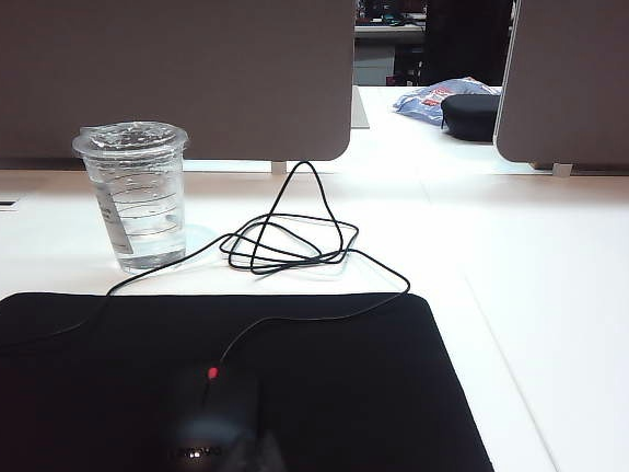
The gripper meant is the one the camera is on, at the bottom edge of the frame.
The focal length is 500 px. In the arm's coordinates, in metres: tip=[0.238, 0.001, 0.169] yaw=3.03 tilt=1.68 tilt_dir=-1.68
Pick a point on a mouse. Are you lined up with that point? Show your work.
Mouse: at (206, 421)
Spot straight below the gripper: below the picture
Error right in the picture ≈ -0.045 m
Error up in the picture ≈ 0.133 m
Picture right, in the arm's axes = (cos(yaw), sin(yaw)) = (cos(3.03), sin(3.03)) = (-0.994, 0.111)
Picture up, in the arm's axes = (-sin(yaw), cos(yaw)) = (-0.111, -0.994)
Move = error right × picture right + error up × picture up = -0.045 × (-0.994, 0.111) + 0.133 × (-0.111, -0.994) = (0.030, -0.137) m
Target = tip + move = (0.238, 0.001) + (0.030, -0.137) = (0.268, -0.136) m
Length of the move = √(0.030² + (-0.137)²) = 0.140 m
Lined up (within 0.02 m)? 0.140 ≥ 0.02, so no
